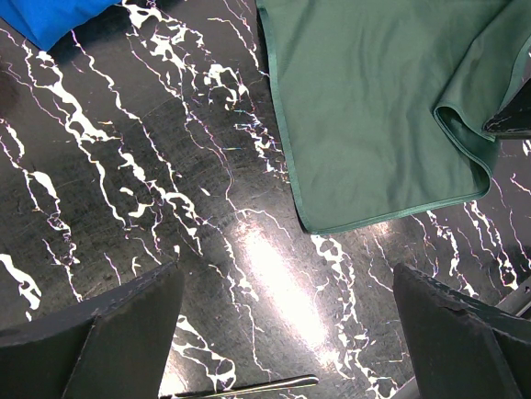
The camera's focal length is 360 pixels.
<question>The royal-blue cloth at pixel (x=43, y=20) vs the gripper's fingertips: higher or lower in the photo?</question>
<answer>higher</answer>
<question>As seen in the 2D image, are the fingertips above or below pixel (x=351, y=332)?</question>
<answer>above</answer>
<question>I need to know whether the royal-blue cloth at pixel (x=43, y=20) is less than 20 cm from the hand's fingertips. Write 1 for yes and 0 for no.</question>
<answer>0</answer>
